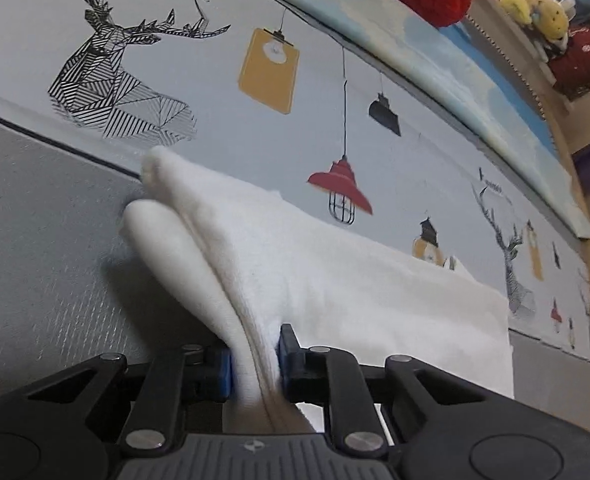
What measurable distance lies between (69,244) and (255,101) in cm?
21.2

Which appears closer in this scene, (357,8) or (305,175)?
(305,175)

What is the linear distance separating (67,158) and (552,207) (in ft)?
3.415

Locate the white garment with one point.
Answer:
[318,267]

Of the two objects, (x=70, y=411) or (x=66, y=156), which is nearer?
(x=70, y=411)

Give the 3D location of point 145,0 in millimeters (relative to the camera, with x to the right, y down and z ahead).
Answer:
(-144, -244, 296)

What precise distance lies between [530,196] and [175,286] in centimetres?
83.4

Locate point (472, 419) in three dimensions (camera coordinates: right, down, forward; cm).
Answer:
(3.7, 3.6, 6.4)

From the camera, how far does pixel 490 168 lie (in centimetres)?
61.6

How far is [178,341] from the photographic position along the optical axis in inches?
8.71

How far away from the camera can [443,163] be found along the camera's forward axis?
1.652 ft

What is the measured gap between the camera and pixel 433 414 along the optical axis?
0.069 m

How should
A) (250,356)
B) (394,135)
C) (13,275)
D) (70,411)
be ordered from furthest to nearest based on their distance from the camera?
(394,135)
(13,275)
(250,356)
(70,411)

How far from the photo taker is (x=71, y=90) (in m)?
0.228

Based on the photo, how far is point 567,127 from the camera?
1318 millimetres

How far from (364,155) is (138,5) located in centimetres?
28.5

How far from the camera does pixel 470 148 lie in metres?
0.586

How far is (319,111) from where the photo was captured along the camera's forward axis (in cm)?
37.9
